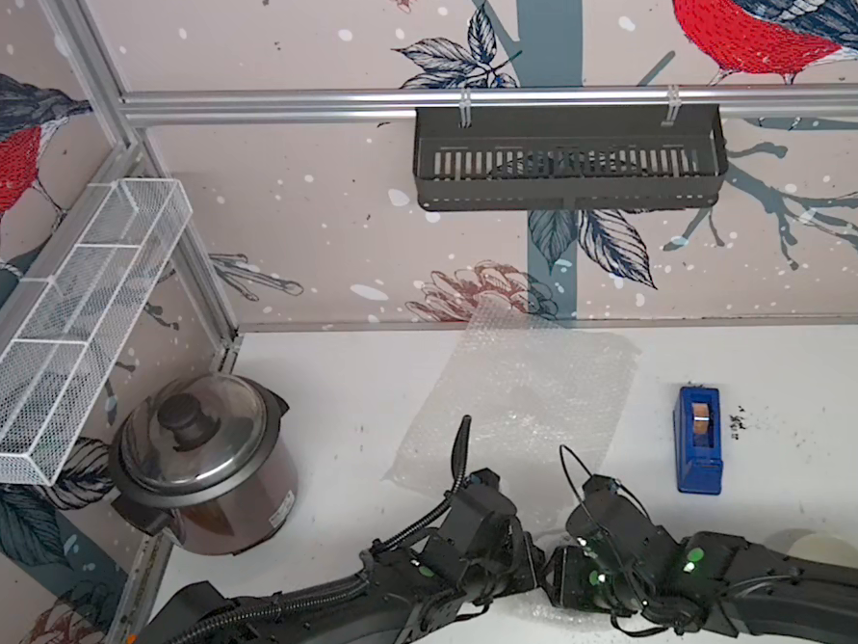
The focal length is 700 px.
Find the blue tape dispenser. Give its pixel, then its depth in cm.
(696, 413), 102.5 cm
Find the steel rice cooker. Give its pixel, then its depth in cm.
(207, 456), 85.8 cm
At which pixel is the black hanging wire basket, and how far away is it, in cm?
(489, 163), 108.6 cm
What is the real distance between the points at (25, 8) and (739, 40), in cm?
86.5
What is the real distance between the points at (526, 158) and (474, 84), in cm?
15.2
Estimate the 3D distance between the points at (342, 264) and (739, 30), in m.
0.697
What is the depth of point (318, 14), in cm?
89.2
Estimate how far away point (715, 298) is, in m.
1.247
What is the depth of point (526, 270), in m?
1.207
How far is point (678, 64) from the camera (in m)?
0.943
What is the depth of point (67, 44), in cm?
86.4
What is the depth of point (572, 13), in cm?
89.9
